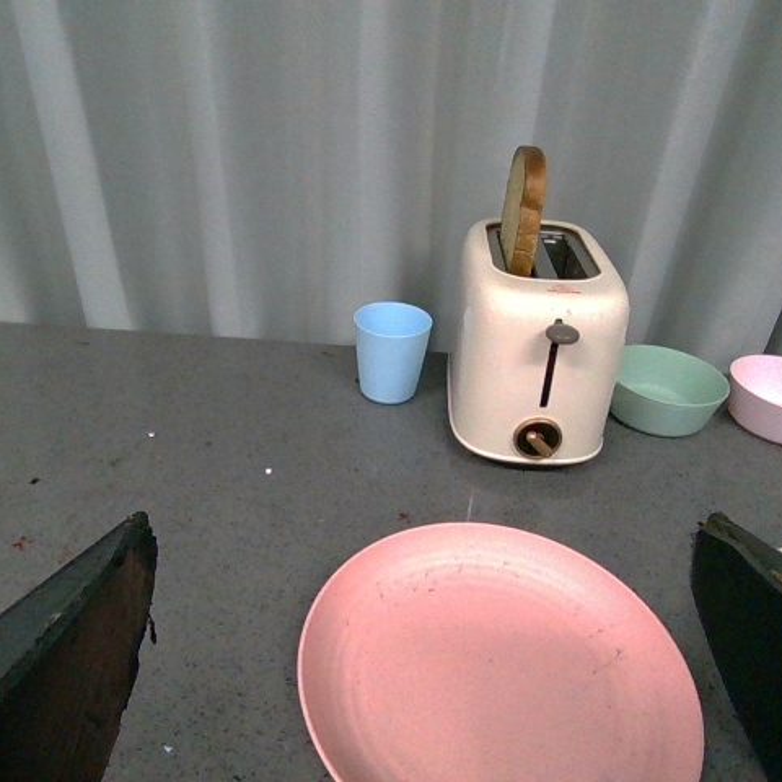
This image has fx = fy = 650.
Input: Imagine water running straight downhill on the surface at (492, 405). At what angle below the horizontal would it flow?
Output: 90°
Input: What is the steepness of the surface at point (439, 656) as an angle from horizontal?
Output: 1°
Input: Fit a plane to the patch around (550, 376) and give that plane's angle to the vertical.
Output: 3°
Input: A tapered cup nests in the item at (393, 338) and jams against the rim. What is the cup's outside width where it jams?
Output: 7cm
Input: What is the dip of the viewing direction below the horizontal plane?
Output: 31°
